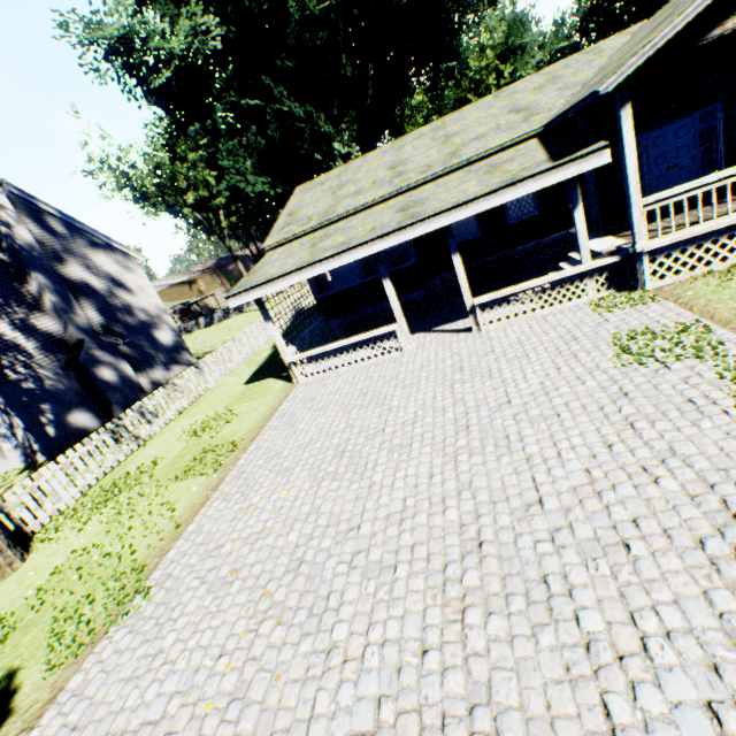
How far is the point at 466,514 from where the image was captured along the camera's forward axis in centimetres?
487

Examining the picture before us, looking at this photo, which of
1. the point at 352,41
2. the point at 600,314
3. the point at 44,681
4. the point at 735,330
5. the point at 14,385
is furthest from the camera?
the point at 352,41

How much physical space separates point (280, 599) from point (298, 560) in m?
0.57

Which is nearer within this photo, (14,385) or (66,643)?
(66,643)

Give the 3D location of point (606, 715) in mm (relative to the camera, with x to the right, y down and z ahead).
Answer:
(1767, 2576, 2725)

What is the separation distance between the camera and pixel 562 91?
1231 centimetres

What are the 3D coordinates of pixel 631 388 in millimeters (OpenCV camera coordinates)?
(4236, 323, 5906)

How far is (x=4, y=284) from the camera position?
615 inches

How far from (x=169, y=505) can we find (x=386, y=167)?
13835 mm

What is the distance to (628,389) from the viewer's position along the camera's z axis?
591cm

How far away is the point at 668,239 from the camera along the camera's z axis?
828 centimetres

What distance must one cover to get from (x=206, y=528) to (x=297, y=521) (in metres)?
2.04

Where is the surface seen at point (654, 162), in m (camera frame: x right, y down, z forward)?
(8.50, -6.08, 10.90)

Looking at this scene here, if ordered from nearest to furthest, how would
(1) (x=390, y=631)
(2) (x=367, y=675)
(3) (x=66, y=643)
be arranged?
(2) (x=367, y=675) → (1) (x=390, y=631) → (3) (x=66, y=643)

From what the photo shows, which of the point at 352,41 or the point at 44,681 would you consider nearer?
the point at 44,681

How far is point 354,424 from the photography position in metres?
8.27

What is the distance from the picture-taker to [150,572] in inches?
247

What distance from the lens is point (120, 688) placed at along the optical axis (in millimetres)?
4457

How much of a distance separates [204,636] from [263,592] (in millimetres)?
832

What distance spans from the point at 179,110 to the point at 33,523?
123 feet

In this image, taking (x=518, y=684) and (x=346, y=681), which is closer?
(x=518, y=684)

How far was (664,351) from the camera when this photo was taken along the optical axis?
642 cm

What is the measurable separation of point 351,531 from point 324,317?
417 inches
